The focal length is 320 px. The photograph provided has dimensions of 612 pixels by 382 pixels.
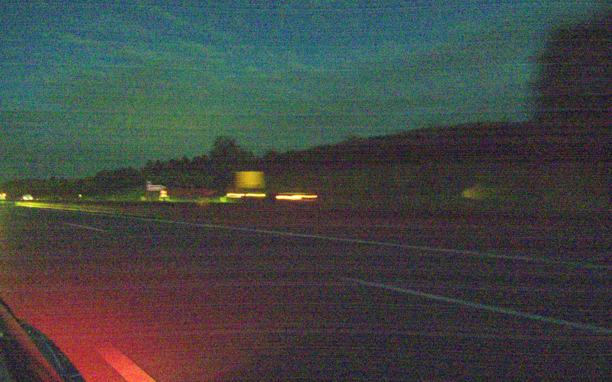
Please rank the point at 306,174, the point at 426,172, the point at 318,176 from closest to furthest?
1. the point at 426,172
2. the point at 318,176
3. the point at 306,174

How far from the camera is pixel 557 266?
19.8ft

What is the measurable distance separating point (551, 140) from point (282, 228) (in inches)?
1098

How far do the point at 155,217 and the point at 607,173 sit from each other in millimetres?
34291

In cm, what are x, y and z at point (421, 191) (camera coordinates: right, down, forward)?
(1252, 15, 3303)

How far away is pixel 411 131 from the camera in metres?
45.2

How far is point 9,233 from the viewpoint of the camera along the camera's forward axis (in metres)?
13.2

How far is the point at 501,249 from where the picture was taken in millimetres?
7728

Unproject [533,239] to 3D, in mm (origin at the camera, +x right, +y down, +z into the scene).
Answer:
(5539, 1151, 7582)

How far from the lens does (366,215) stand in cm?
1070

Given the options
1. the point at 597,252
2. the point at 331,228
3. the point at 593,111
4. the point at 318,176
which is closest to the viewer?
the point at 597,252

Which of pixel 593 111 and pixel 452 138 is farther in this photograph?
pixel 452 138

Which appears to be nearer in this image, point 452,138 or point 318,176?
point 452,138

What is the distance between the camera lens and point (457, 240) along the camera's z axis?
8660 millimetres

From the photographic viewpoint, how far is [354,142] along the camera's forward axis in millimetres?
47936

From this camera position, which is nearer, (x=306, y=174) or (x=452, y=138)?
(x=452, y=138)

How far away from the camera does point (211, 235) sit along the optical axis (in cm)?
1151

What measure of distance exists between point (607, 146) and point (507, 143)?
30.0 ft

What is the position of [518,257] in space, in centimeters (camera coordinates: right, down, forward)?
(461, 139, 674)

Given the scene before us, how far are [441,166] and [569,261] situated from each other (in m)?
31.6

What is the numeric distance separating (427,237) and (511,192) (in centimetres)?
2342

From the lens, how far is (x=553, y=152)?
2767 cm

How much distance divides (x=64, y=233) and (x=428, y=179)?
32136 millimetres
